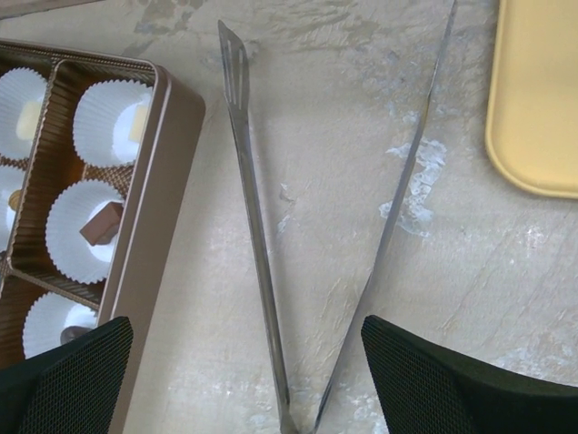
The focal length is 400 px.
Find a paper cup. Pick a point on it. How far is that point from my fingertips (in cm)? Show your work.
Where the fingertips would meet: at (246, 320), depth ≈ 14.6 cm
Paper cup: at (17, 93), depth ≈ 32.1 cm
Ahead = object depth - fingertip depth = 32.1 - 14.6 = 17.5 cm
Right of the fingertips ≈ -19.1 cm
Down from the fingertips ≈ -14.3 cm
Straight-line distance = √(ahead² + right² + down²) = √(17.5² + (-19.1)² + (-14.3)²) = 29.6 cm
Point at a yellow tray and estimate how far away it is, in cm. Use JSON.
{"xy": [558, 138], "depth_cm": 21.5}
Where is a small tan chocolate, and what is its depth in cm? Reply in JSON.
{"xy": [100, 229], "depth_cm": 29.2}
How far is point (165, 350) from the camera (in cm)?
29.1
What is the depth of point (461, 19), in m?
0.237
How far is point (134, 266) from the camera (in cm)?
25.7
